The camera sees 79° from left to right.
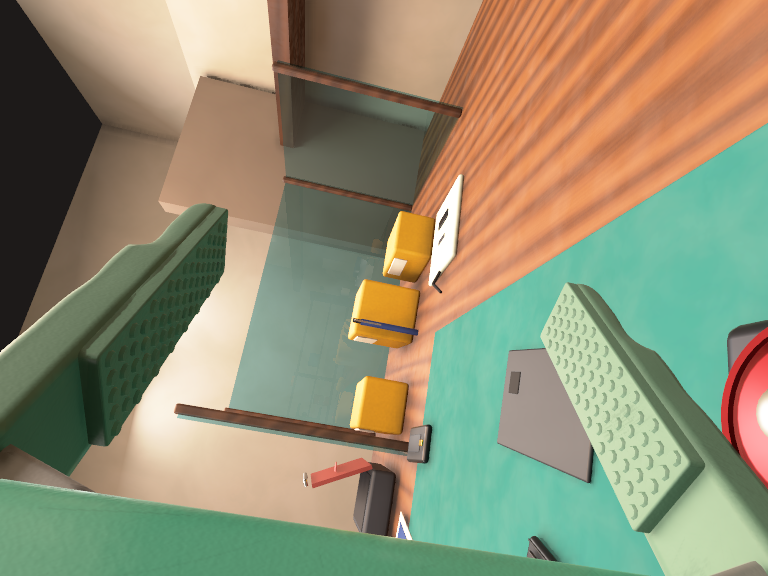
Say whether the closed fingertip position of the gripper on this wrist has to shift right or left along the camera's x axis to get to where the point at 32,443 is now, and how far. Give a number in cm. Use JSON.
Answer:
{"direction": "left", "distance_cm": 5.5}

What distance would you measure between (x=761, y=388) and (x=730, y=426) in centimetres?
2.3

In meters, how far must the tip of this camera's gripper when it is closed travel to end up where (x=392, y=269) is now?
0.974

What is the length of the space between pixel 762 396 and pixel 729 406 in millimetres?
30

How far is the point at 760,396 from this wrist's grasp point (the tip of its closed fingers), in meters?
0.133

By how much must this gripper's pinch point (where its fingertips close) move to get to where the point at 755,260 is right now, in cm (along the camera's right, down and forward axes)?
(18.2, -1.0, 8.6)

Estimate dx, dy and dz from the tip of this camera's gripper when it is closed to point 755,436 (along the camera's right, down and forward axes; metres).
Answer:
(0.123, 0.054, 0.013)

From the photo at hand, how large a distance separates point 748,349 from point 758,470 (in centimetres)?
4.3

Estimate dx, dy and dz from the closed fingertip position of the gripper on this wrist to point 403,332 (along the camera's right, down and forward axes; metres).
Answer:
(0.040, 0.102, 0.887)

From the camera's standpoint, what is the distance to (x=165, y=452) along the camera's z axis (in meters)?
2.246

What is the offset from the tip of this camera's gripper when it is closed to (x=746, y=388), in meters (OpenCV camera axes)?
(0.126, 0.039, 0.021)

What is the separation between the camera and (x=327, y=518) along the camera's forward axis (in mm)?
2286

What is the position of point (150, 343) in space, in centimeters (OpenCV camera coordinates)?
(-4.8, 1.2, 9.6)

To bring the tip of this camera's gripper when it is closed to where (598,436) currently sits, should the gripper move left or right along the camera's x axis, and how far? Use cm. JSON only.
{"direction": "right", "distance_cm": 4.9}

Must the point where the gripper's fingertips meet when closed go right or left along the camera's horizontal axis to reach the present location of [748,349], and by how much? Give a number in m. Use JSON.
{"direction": "right", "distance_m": 0.132}

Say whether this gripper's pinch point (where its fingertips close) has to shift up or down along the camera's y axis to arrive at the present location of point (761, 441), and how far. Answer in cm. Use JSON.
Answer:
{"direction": "down", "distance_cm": 5.5}

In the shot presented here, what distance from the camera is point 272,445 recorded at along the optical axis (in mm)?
2332

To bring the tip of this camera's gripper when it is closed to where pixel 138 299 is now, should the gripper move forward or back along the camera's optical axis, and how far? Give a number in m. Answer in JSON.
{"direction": "back", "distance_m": 0.056}

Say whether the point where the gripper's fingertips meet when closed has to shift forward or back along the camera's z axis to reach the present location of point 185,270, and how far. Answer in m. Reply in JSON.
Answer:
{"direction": "back", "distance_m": 0.039}

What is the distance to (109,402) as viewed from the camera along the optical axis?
82mm
